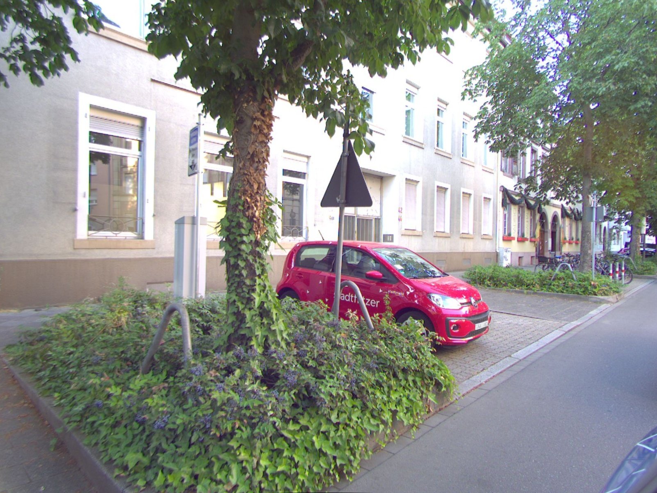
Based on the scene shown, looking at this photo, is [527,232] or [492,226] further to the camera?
[527,232]

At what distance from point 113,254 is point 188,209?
28526mm

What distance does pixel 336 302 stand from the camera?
6417mm

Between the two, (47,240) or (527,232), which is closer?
(47,240)

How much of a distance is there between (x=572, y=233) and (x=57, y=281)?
121 ft

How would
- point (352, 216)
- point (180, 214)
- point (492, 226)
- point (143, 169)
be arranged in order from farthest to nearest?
point (180, 214), point (492, 226), point (352, 216), point (143, 169)

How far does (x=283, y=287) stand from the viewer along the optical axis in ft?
24.1

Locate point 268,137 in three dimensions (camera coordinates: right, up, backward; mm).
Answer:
(-489, 855, -3323)

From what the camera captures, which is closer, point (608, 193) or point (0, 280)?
point (0, 280)

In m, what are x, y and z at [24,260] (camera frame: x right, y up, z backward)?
(-5.18, -0.22, -6.88)

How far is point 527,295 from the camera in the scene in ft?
37.8

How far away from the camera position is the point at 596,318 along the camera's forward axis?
8.62 m

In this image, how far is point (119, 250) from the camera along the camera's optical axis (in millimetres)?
8063

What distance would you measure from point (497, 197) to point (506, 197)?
1158 mm

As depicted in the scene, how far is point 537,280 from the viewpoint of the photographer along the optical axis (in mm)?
12568

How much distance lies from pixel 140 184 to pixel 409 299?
6203 millimetres

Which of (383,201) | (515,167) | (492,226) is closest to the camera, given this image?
(383,201)

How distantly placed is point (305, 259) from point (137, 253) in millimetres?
3749

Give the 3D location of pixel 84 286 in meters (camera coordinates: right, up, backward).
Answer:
(-4.55, -0.72, -7.56)

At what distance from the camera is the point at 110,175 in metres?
17.2

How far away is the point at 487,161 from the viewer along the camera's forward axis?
22.2m

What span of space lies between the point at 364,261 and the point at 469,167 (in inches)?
569

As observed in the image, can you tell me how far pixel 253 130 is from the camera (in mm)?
3232
